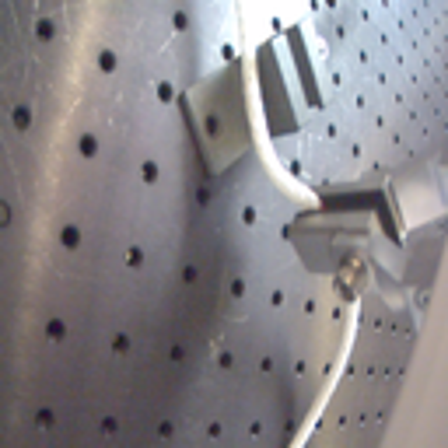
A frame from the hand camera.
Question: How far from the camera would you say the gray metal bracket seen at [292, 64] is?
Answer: 5.4 inches

